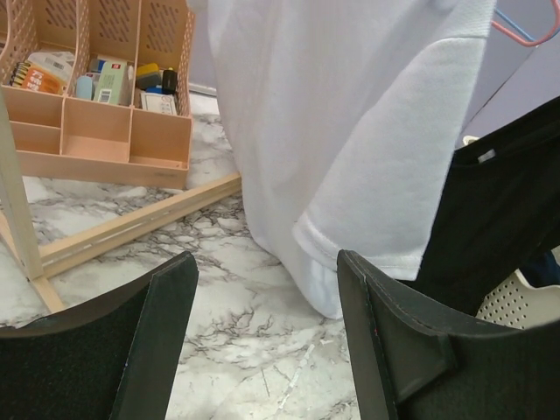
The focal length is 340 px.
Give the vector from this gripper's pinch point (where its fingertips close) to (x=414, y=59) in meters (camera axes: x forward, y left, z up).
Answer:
(0.074, -0.093, 0.120)

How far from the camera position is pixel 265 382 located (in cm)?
38.9

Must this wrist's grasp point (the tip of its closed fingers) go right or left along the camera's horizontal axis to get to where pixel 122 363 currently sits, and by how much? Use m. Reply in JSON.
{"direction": "left", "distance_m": 0.030}

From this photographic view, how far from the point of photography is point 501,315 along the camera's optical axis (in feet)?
1.456

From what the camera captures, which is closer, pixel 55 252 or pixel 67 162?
pixel 55 252

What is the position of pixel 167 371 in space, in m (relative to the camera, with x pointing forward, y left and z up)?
(0.110, 0.037, -0.051)

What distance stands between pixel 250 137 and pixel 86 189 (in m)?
0.245

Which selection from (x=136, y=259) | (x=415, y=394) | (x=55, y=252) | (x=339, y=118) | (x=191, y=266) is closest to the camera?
(x=415, y=394)

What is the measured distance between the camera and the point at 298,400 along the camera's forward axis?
390 mm

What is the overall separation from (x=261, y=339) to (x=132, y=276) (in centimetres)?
17.4

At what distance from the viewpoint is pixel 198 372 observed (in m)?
0.370

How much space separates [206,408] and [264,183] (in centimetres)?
25.2

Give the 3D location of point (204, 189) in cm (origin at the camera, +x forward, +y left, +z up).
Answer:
(48.9, 11.2, 3.6)

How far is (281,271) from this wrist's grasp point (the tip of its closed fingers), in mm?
355

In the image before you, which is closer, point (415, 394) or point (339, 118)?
point (415, 394)

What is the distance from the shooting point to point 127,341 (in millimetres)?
82

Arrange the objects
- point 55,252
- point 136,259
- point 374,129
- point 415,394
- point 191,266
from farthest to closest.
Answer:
point 136,259 > point 55,252 > point 374,129 > point 191,266 > point 415,394

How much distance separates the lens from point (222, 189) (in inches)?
20.62

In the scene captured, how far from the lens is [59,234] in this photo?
0.411m

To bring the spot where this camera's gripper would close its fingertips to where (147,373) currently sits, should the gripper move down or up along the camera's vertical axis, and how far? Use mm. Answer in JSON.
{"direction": "down", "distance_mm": 25}

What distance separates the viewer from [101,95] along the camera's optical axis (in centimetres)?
49.4

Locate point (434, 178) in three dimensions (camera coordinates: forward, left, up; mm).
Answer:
(250, -111, 27)

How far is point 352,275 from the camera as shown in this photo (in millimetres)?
121

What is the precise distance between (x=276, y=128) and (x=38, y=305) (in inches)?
12.23

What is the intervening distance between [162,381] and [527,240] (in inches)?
18.47

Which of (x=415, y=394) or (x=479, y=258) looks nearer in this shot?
(x=415, y=394)

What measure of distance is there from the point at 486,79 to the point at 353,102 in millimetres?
849
